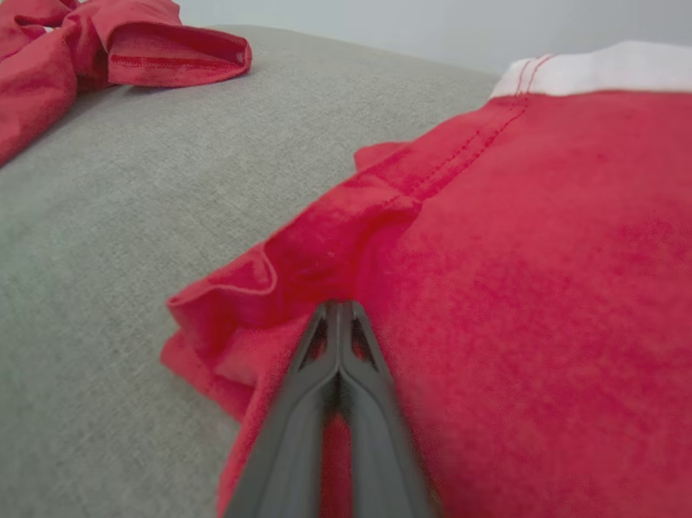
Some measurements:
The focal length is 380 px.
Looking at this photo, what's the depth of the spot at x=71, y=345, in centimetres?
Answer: 11.1cm, roughly.
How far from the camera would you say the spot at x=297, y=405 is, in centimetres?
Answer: That's 6.8cm.
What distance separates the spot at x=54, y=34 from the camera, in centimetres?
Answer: The spot at x=54, y=34 sits about 23.6cm away.
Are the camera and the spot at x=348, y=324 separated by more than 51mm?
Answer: yes
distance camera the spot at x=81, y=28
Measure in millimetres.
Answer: Estimated at 242mm.
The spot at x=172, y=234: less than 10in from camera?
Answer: yes
